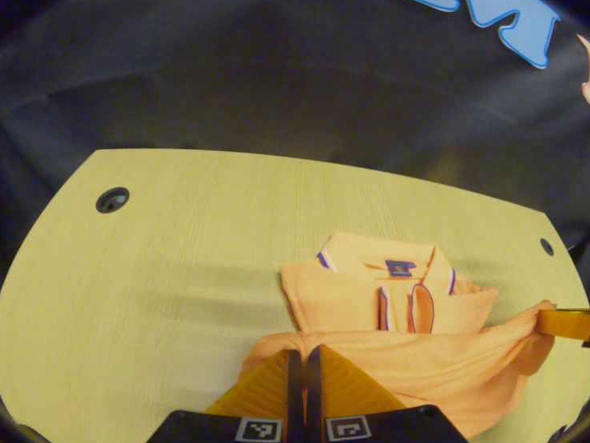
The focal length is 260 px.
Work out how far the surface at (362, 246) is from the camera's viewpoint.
32.4 cm
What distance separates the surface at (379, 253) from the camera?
31.8 cm
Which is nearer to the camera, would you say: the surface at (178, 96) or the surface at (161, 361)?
The surface at (161, 361)
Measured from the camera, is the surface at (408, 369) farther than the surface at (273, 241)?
No
